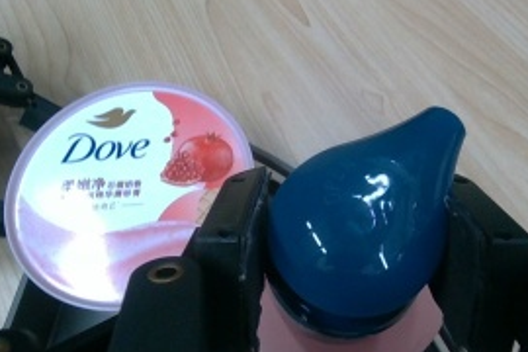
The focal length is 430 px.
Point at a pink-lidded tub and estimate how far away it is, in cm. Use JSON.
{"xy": [126, 165], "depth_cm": 16.9}
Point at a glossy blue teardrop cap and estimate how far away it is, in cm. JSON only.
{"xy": [358, 204], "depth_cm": 8.7}
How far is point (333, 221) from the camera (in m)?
0.086
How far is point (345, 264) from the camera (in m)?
0.083
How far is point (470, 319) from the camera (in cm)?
7.8
